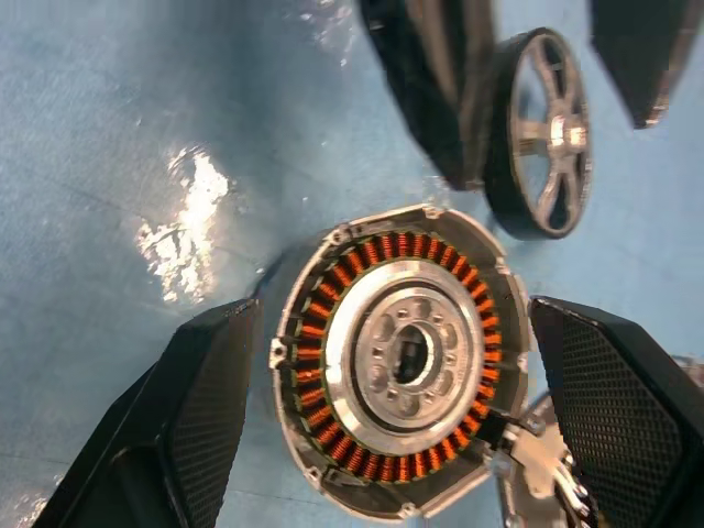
greater camera distance (the spot at pixel 183,239, the spot at pixel 235,424): spot at pixel 183,239
the spot at pixel 642,503 distance from lens (centimetres): 6
farthest of the spot at pixel 617,198 and the spot at pixel 74,279: spot at pixel 617,198
camera depth of the spot at pixel 559,470 (centimetres): 13
estimated depth of the spot at pixel 223,108 (centimetres): 14
direct distance the spot at pixel 559,470–the spot at pixel 642,503 (centimetres): 8
Distance (the spot at pixel 74,279, the spot at pixel 235,424) (centimetres): 7
direct distance the spot at pixel 183,239–the spot at pixel 617,198 (centimetres): 23
